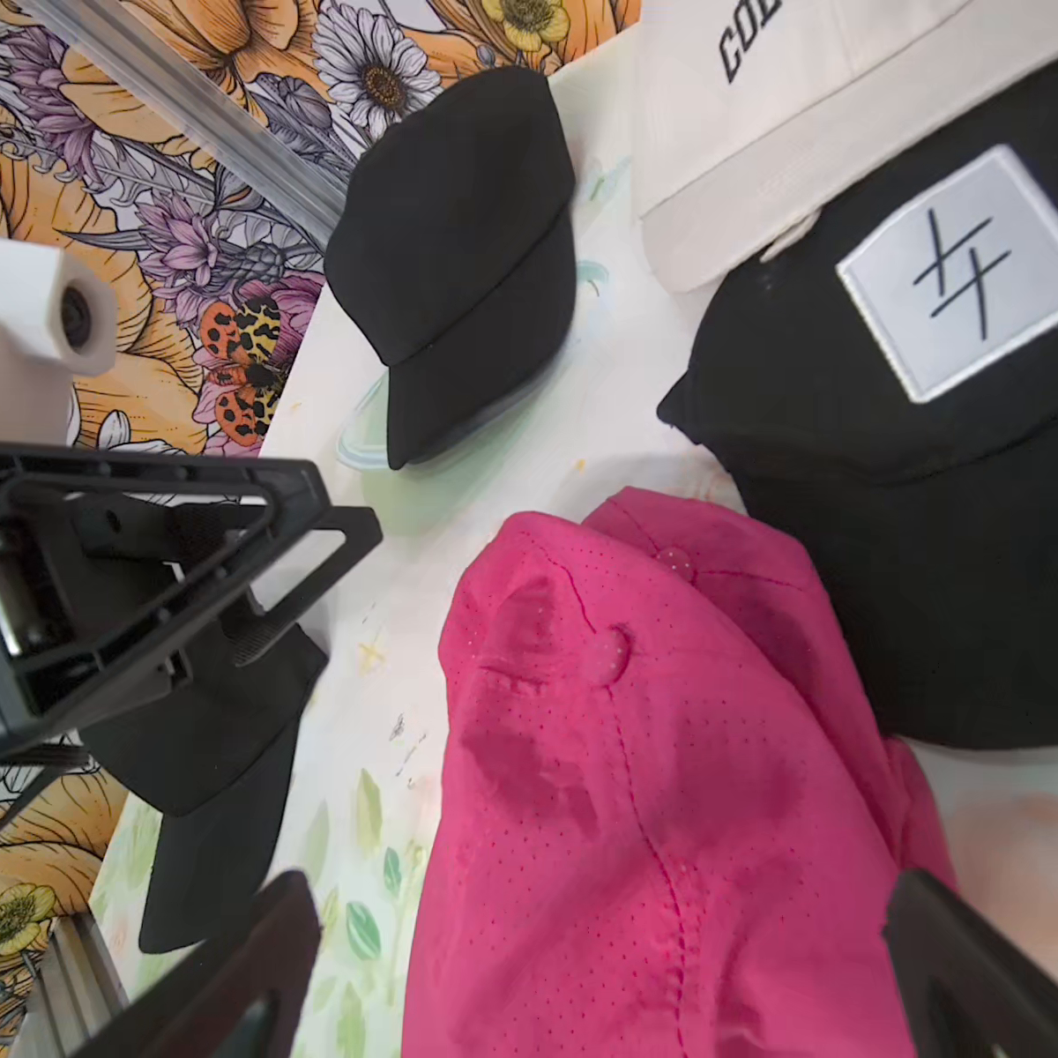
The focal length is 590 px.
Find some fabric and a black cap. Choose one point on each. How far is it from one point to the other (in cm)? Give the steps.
Fabric: at (683, 824), depth: about 13.8 cm
Black cap: at (449, 266), depth: about 38.6 cm
Offset in the image plane: about 26.1 cm
Depth offset = 38.6 - 13.8 = 24.8 cm
Straight-line distance = sqrt(offset in the image plane^2 + depth offset^2) = sqrt(26.1^2 + 24.8^2) = 36.0 cm
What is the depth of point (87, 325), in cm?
20.9
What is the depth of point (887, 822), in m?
0.147
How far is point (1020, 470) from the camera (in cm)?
15.9
